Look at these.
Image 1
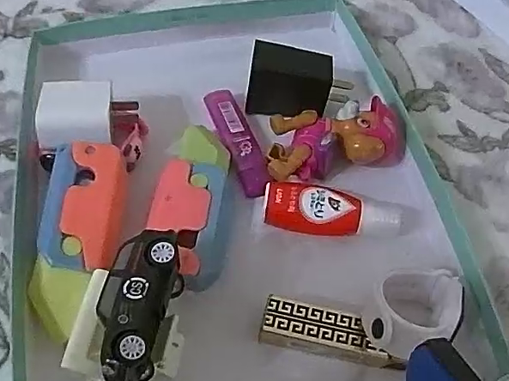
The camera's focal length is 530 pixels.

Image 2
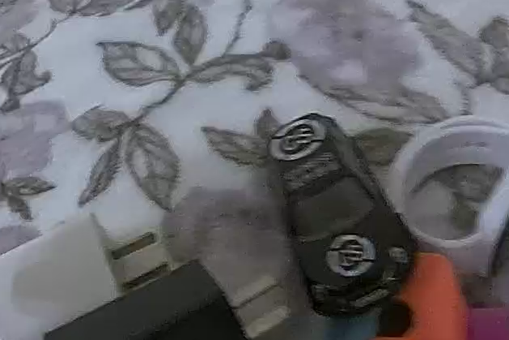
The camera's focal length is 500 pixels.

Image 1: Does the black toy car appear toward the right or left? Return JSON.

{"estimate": "left"}

